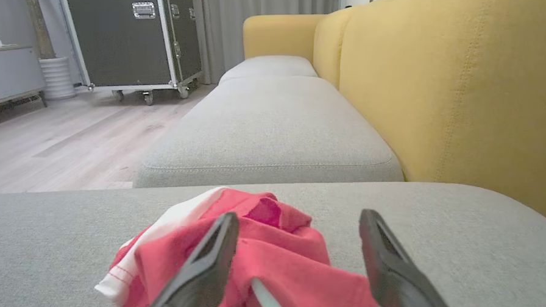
Q1. Please compare the spot at (114,27) and the spot at (407,305) and say which is nearer to the camera.
A1. The spot at (407,305)

Q2. Which is nearer to us in this shot, the spot at (428,178) or the spot at (138,11)?
A2. The spot at (428,178)

Q3. Work out how far the spot at (467,241) is from the camera's viewpoint. In centimeters, please.
A3. 29.8 centimeters

Q4. Which is the more faraway one, the spot at (373,91) or the spot at (113,112)?
A4. The spot at (113,112)

Q5. How far would I have to move to get from the spot at (373,91) to the spot at (138,11) in a straight line, in centimeters?
A5. 207.4 centimeters

Q6. Let me check the distance from the spot at (407,305) to the spot at (428,178). In centimeters, please.
A6. 56.5 centimeters

